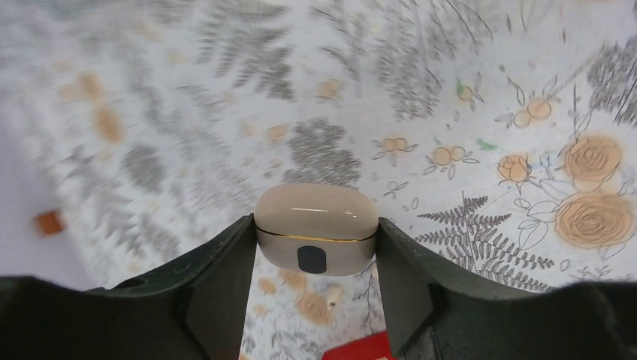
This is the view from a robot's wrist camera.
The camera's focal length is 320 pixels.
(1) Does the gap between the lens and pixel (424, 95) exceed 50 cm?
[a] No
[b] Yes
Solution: [a]
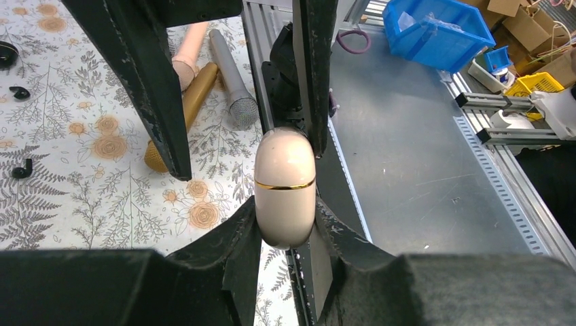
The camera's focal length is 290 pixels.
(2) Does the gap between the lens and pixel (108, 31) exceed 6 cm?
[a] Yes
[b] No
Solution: [a]
